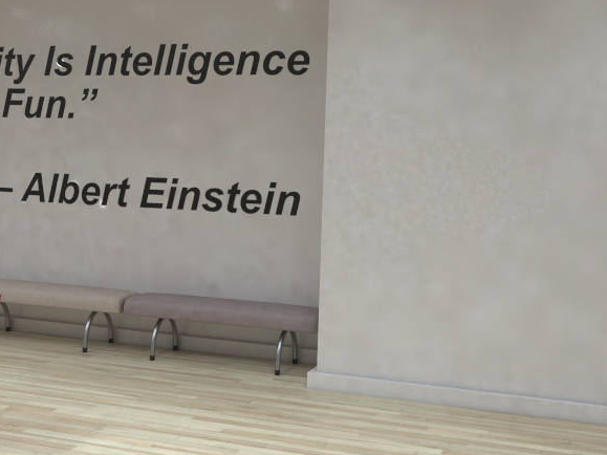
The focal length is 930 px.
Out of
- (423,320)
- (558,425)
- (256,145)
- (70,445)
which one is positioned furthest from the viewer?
(256,145)

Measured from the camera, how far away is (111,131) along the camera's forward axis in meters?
8.86

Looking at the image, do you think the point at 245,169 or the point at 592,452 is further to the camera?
the point at 245,169

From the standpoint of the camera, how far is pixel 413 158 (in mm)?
7159

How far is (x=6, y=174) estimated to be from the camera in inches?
364

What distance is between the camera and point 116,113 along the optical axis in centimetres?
883

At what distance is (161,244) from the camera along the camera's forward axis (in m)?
8.77

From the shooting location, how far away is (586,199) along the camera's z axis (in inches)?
268

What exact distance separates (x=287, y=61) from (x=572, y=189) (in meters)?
2.81

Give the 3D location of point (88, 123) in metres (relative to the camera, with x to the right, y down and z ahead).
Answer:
(-2.10, -1.02, 8.93)

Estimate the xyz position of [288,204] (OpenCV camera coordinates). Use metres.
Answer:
(-0.13, -0.20, 8.37)

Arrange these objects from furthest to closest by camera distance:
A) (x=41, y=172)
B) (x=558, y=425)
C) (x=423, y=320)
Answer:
(x=41, y=172) → (x=423, y=320) → (x=558, y=425)

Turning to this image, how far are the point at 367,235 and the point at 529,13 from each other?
204 centimetres

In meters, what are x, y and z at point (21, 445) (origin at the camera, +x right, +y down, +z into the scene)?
(-1.75, 1.35, 5.72)

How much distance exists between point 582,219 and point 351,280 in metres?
1.77

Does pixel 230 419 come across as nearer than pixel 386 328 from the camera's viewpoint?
Yes

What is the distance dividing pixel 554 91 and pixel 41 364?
470 centimetres

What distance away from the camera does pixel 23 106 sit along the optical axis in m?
9.13

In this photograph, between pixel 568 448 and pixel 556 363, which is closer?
pixel 568 448

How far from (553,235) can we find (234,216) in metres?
2.95

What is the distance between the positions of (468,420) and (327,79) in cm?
278

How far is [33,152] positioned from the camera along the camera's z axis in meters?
9.13

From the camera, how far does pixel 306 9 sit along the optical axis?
8.21 meters
